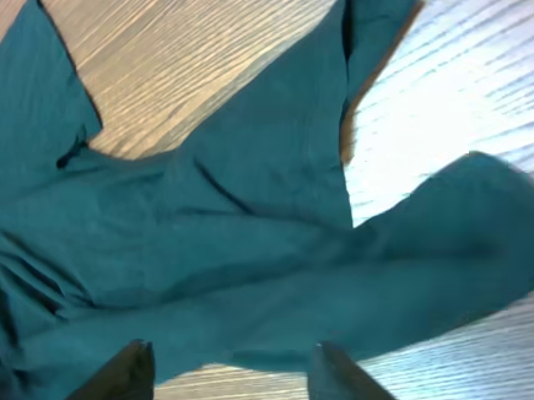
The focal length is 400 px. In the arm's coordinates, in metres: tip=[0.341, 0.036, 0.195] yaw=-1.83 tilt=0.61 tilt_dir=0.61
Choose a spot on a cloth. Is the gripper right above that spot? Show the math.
Cloth: at (190, 248)
Going straight down, the gripper lands at: (370, 255)
Gap right in the image ≈ -0.151 m
Gap up in the image ≈ -0.006 m
Image right, in the arm's axes = (cos(yaw), sin(yaw)) = (cos(-1.83), sin(-1.83)) = (-0.256, -0.967)
Image up, in the arm's axes = (-sin(yaw), cos(yaw)) = (0.967, -0.256)
Move = gap right · image right + gap up · image up = -0.151 · (-0.256, -0.967) + (-0.006) · (0.967, -0.256) = (0.033, 0.148) m
Target = tip + move = (0.341, 0.036) + (0.033, 0.148) = (0.374, 0.184) m
Length of the move = √(0.033² + 0.148²) = 0.152 m
Lined up (within 0.02 m)? 0.152 ≥ 0.02, so no
